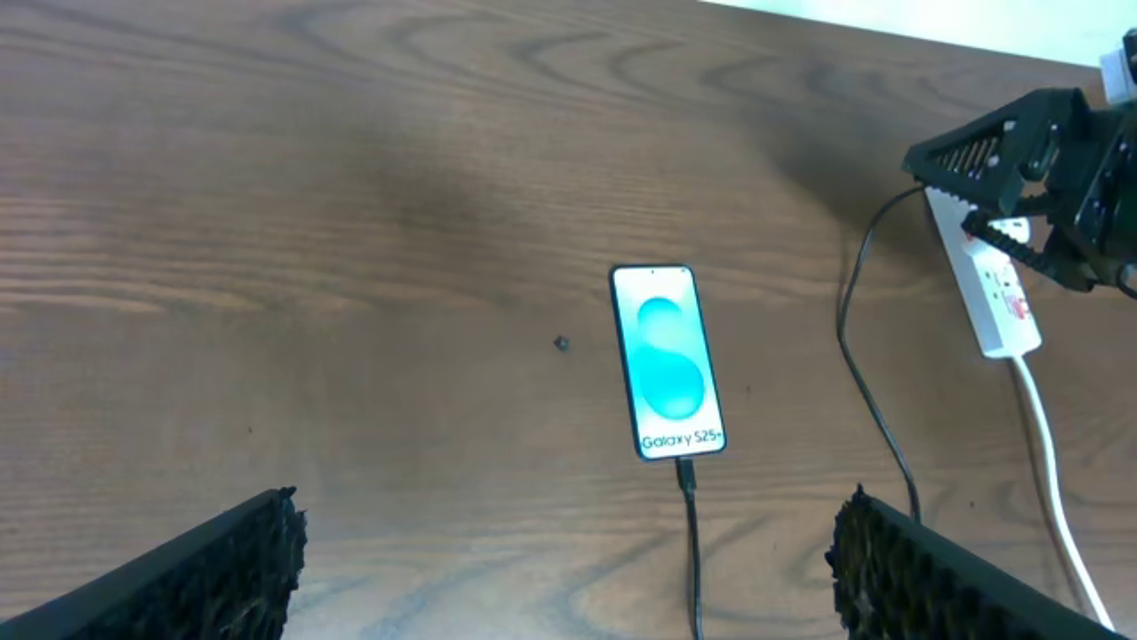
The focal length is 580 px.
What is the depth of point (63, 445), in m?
0.346
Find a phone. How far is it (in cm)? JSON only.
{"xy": [665, 352], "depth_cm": 47.2}
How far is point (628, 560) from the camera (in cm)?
41.8
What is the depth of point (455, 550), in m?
0.389
